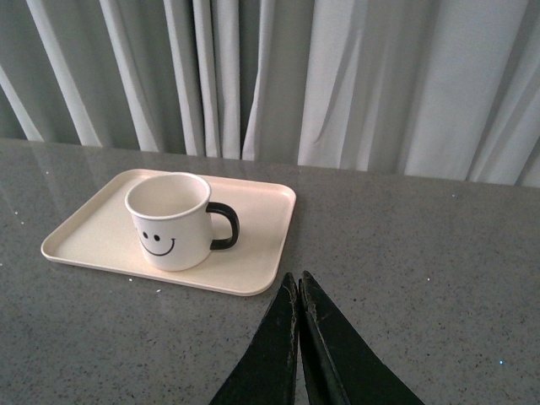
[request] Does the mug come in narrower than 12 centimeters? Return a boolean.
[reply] True
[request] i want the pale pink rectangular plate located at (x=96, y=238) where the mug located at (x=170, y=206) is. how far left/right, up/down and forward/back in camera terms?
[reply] Right by 10.5 centimeters, up by 4.3 centimeters and back by 1.6 centimeters.
